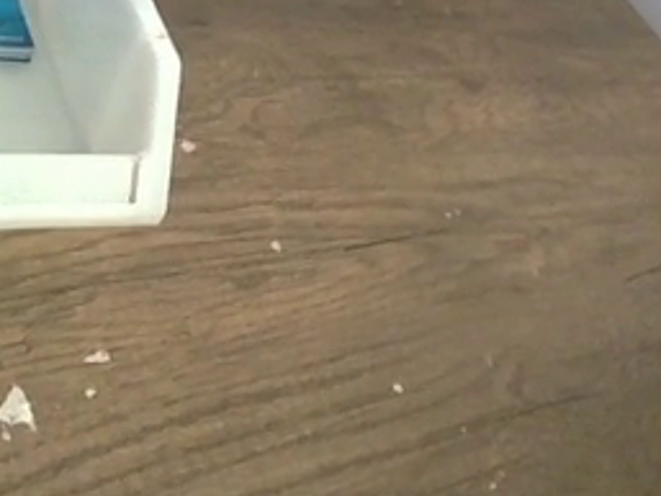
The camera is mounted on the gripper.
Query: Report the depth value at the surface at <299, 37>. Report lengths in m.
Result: The distance from the camera to the surface at <299, 37> is 0.593 m.
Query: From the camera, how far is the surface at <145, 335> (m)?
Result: The depth of the surface at <145, 335> is 0.410 m.
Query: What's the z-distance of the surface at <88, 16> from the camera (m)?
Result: In this image, the depth of the surface at <88, 16> is roughly 0.440 m.
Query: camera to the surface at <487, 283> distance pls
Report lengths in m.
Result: In this image, the depth of the surface at <487, 283> is roughly 0.539 m.
